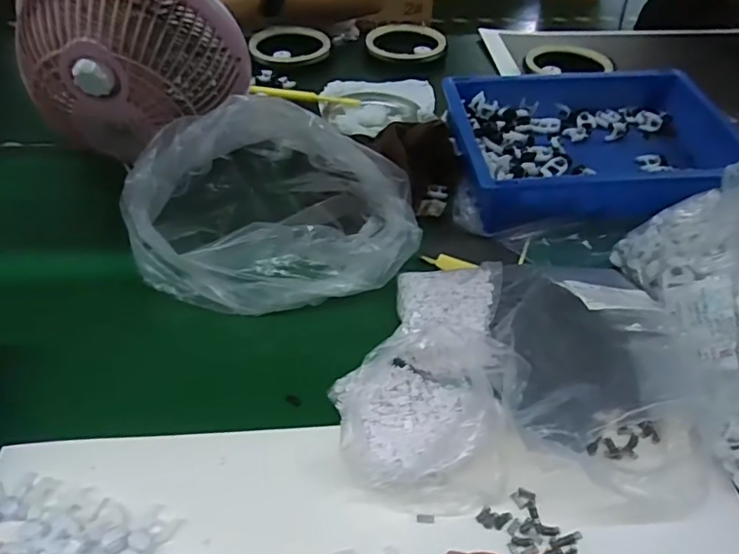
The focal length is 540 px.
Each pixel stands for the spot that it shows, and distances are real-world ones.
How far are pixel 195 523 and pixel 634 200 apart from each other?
48.0 cm

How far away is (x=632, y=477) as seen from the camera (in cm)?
34.6

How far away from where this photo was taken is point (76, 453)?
38.1cm

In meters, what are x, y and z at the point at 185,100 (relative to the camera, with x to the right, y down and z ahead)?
(-0.176, -0.168, 0.517)

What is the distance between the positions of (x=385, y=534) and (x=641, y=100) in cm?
62.4

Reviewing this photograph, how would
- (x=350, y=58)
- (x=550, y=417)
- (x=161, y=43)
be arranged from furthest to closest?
(x=350, y=58)
(x=161, y=43)
(x=550, y=417)

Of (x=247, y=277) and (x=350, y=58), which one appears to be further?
(x=350, y=58)

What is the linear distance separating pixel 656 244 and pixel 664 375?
5.14 inches

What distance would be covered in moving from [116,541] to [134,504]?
2.6cm

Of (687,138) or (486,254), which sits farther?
(687,138)

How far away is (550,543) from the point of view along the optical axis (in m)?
0.343

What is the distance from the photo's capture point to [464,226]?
1.864 ft

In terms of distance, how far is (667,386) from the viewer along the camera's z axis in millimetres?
391

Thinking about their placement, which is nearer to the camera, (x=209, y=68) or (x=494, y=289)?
(x=494, y=289)

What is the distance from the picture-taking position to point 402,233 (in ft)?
1.590

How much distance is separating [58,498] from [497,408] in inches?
11.62

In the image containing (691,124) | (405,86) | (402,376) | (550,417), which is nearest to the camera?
(550,417)

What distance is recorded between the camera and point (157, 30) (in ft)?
1.591

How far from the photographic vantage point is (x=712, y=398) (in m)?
0.376

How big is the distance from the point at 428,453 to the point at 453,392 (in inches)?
2.31

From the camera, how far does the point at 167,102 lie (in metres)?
0.507

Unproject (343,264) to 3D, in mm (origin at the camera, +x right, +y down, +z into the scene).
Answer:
(-23, -11, 481)

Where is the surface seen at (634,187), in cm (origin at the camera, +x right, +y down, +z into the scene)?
(25.9, -8.7, 52.8)
